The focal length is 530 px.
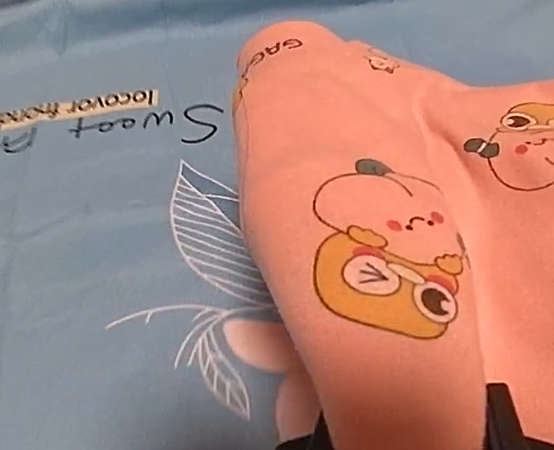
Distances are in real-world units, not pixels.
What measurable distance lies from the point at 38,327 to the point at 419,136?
174 millimetres

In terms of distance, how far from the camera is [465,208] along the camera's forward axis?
133 millimetres

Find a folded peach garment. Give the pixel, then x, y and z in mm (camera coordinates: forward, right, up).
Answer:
(511, 255), at (123, 59, -7)

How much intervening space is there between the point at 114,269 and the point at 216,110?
0.382 feet

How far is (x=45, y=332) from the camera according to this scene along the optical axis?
210 millimetres

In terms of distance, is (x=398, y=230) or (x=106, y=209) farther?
(x=106, y=209)

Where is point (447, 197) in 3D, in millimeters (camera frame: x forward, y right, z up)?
(134, 45, 8)

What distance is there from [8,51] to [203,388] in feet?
0.886

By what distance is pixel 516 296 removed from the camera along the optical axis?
0.385ft

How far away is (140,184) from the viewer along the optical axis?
0.266m

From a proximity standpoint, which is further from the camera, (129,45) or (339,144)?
(129,45)

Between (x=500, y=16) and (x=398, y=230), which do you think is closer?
(x=398, y=230)

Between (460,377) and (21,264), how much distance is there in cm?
20.9

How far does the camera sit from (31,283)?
225 millimetres

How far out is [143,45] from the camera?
33.5 cm

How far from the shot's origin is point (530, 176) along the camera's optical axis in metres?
0.133

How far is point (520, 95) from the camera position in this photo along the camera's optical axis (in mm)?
153

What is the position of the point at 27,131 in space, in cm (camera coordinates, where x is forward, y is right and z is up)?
(28.6, -15.1, 5.5)
